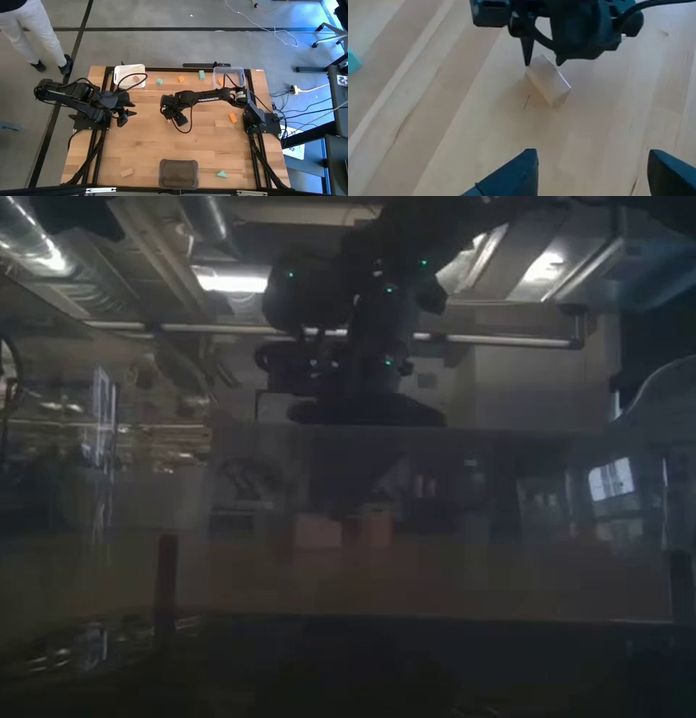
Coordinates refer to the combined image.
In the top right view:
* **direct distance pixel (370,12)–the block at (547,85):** 26 centimetres
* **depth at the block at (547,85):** 39 centimetres
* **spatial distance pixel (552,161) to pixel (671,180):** 29 centimetres
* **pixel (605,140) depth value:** 37 centimetres
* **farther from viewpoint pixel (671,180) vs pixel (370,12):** pixel (370,12)
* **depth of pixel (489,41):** 43 centimetres
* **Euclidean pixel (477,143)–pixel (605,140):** 16 centimetres
